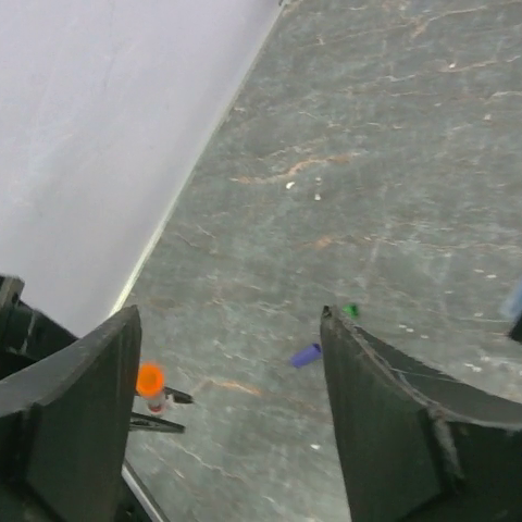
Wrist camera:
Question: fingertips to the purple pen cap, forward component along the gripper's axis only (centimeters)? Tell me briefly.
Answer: The purple pen cap: 13.3 centimeters.

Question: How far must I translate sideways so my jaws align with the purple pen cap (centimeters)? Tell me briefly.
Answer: 7.2 centimeters right, roughly.

